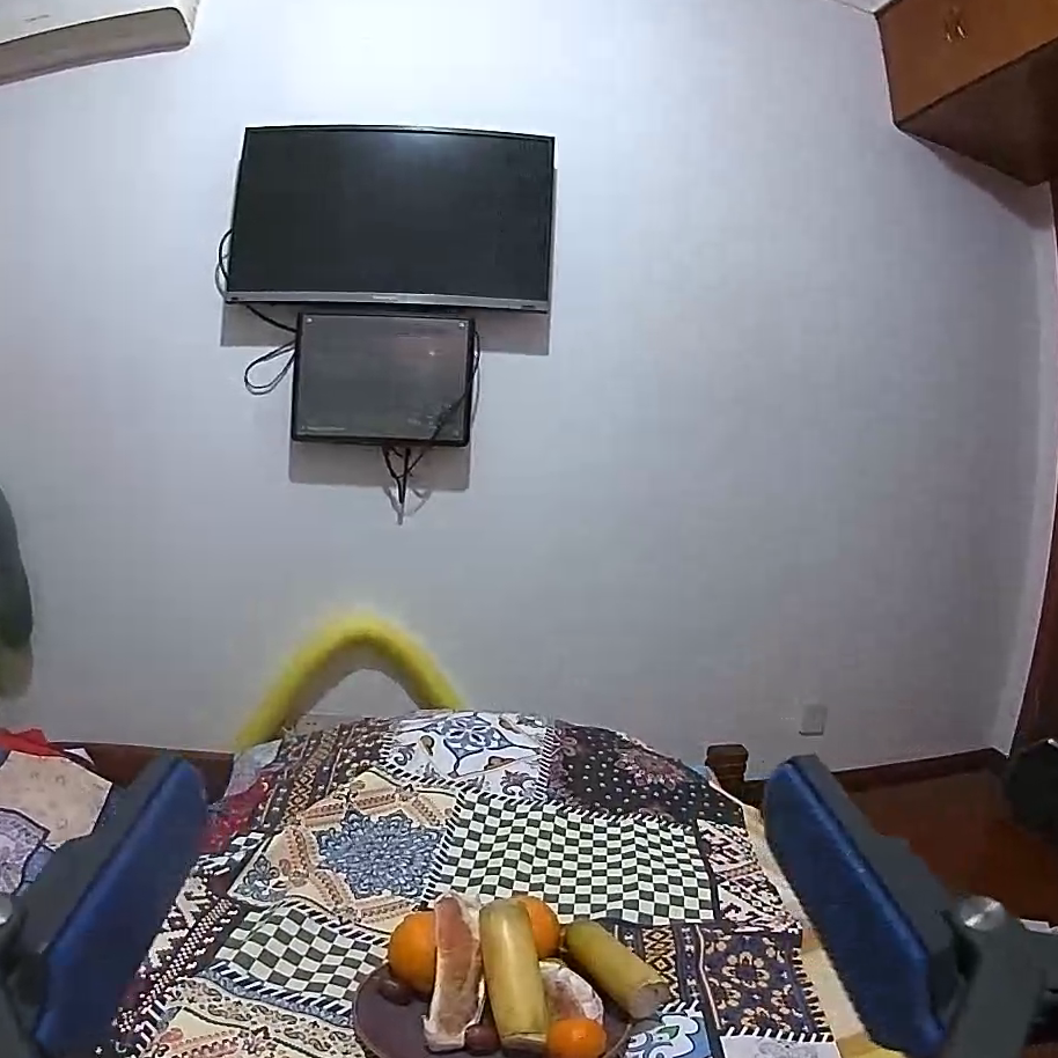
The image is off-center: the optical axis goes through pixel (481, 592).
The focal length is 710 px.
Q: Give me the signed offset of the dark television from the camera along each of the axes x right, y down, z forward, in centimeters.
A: (-21.7, -76.6, 144.0)
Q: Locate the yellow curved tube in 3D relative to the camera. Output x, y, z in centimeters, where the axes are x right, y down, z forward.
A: (-31.3, 16.3, 164.2)
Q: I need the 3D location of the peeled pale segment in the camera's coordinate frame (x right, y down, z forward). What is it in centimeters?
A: (5.5, 29.2, 41.9)
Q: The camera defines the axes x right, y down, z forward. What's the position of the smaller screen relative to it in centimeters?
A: (-22.5, -39.8, 150.1)
